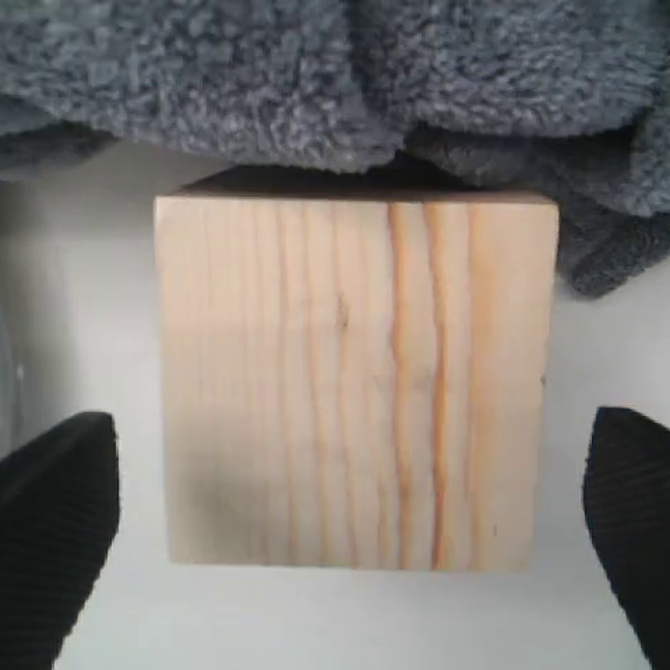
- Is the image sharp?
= No, it's slightly soft.
- Sideways move to line up with the towel near (351, 84), please. Measure in centimeters.
= 0.1 left
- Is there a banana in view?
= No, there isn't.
- Is the gripper going to be short of the wooden cube near (358, 384) even after moving 1 centimetre in the direction it points?
= Yep
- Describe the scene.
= A pale wooden block with visible grain sits on a white surface between two black gripper fingers. A fluffy grey cloth is bunched up behind it. Part of a rounded, shiny object shows at the left edge.
- Q: in the tool frame, how should the end effector translate to align with the wooden cube near (358, 384) (centimeters)?
= 0.0 right and 0.8 up
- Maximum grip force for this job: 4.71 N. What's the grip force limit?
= The maximum grip force is 4.71 N.
